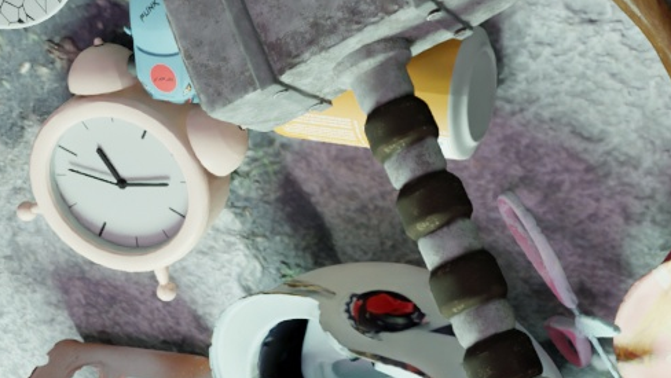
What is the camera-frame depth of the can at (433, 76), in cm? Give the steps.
Edge pixels: (281, 136), (486, 30)
Actual size across the line of sight: about 13.7 cm
Size in pixels = sqrt((486 - 281)^2 + (136 - 30)^2) = 231 px
Focal length: about 1260 px
Distance from the camera = focal length * actual size / size in pixels = 1260 * 13.7 / 231 = 74.7 cm
